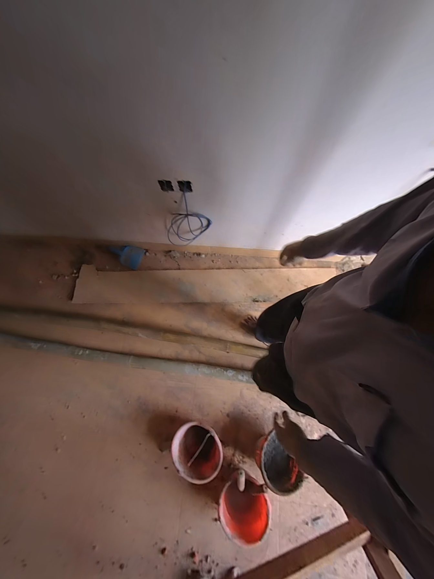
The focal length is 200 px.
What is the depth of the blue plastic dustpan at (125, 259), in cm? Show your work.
Edge pixels: (110, 251), (145, 251)
True size ≈ 24.9 cm
Apparent size = 145 - 110 = 35 px
Distance = focal length · true size / apparent size = 200 · 24.9 / 35 = 142.3 cm
